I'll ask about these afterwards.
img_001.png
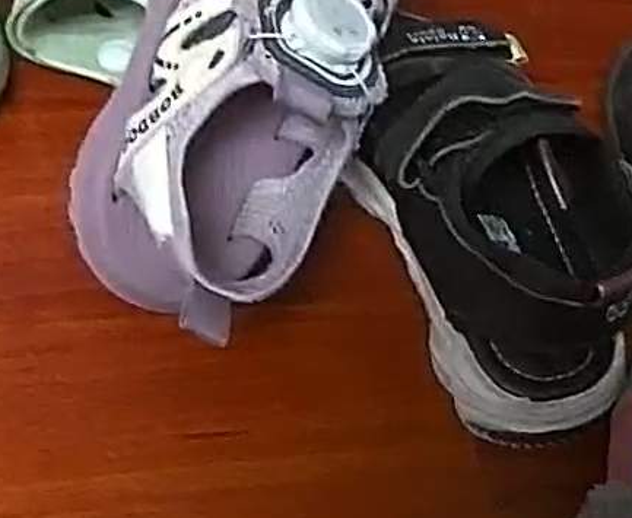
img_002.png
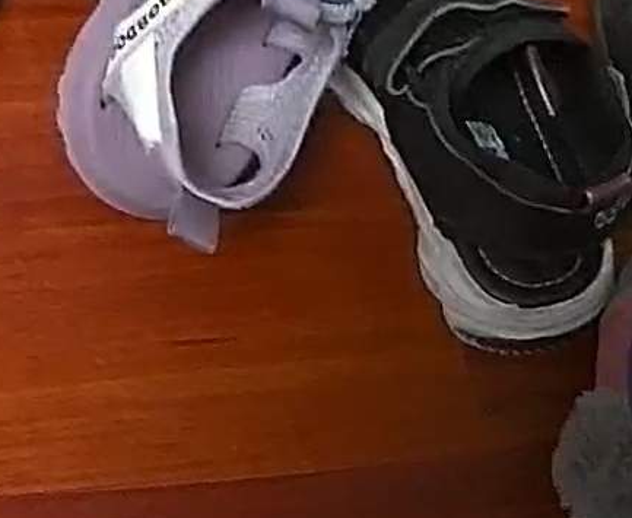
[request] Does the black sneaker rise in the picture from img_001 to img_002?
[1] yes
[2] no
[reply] 1
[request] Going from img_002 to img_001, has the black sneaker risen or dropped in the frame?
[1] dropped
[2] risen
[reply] 1
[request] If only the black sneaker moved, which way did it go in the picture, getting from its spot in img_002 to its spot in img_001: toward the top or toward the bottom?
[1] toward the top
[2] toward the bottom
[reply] 2
